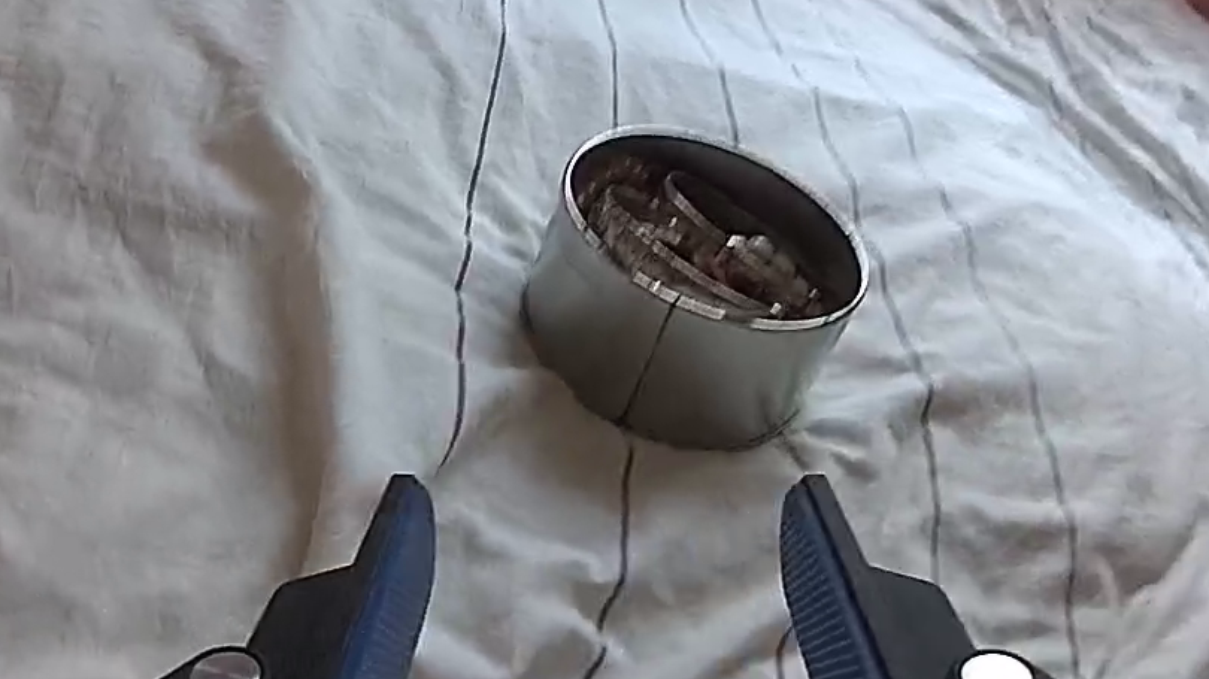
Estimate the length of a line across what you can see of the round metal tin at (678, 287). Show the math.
Actual size ≈ 8.6 cm
Edge pixels: (548, 226), (825, 357)
Size in the image = √((825 - 548)² + (357 - 226)²) = 306 px
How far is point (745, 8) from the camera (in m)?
0.54
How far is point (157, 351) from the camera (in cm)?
19.7
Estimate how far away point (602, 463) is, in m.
0.23
